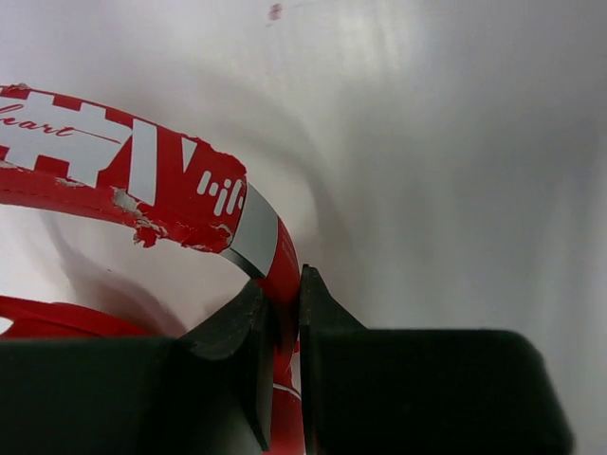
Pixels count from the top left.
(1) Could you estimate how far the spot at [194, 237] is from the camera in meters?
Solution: 0.084 m.
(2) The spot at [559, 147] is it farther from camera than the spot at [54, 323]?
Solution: No.
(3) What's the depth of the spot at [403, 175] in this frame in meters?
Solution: 0.133 m.
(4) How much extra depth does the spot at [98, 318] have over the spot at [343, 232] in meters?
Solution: 0.035 m.
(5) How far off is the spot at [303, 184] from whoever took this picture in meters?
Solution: 0.146 m.
